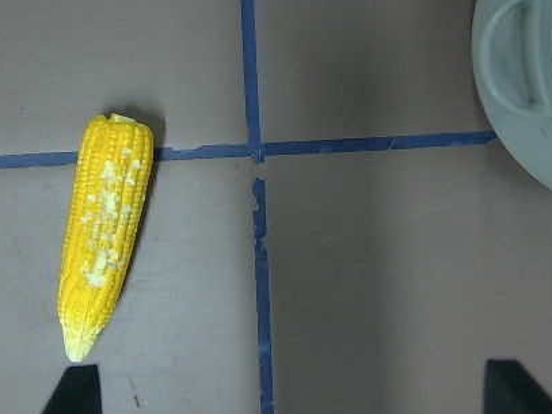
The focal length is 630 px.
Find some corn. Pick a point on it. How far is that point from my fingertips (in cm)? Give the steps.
Where the fingertips would meet: pixel (287, 377), depth ≈ 16.0 cm
Corn: pixel (115, 156), depth ≈ 42.8 cm
Forward = object depth − fingertip depth = 42.8 − 16.0 = 26.8 cm
Right of the fingertips ≈ -9.6 cm
Down from the fingertips ≈ -5.4 cm
Straight-line distance = √(forward² + right² + down²) = √(26.8² + (-9.6)² + (-5.4)²) = 29.0 cm
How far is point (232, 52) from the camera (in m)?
0.469
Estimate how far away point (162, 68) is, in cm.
47.0
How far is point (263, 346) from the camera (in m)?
0.492
